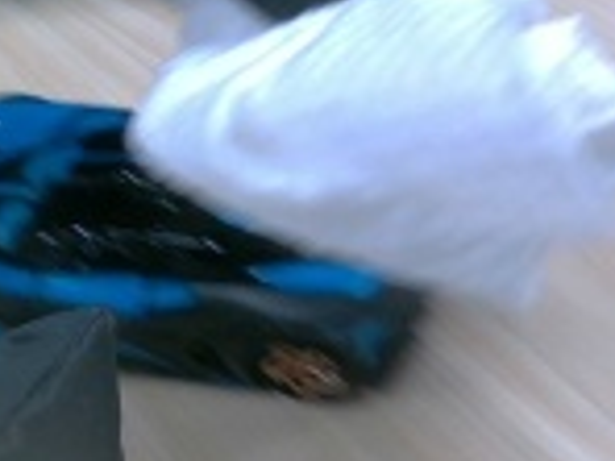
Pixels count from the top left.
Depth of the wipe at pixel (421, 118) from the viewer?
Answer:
around 114 mm
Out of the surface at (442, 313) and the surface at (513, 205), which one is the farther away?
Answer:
the surface at (442, 313)
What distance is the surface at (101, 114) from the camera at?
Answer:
around 226 mm
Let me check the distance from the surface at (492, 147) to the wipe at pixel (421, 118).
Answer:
around 10 mm
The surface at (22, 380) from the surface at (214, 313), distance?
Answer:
around 94 mm
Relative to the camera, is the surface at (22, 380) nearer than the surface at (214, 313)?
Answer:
yes
